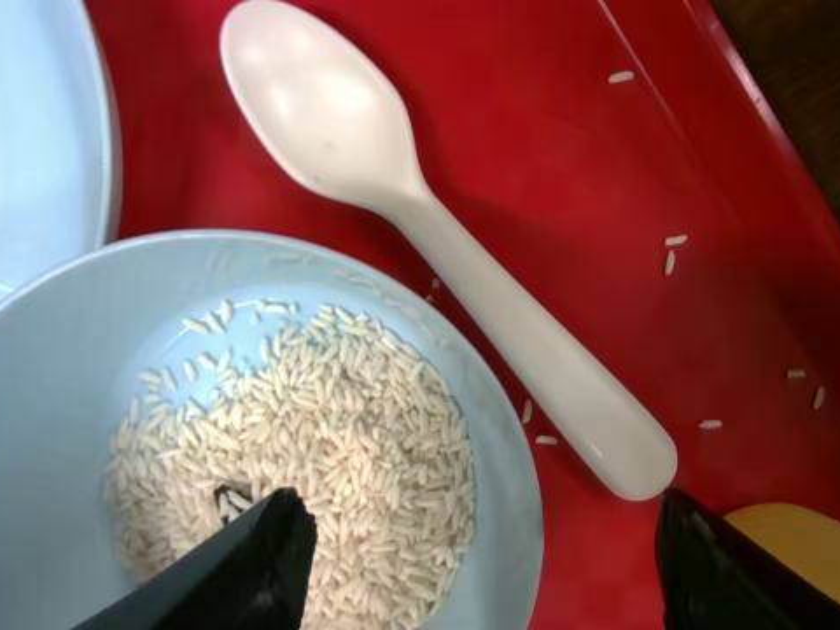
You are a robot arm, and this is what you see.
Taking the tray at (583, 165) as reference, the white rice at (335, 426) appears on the left side in the photo.
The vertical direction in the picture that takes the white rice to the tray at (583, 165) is up.
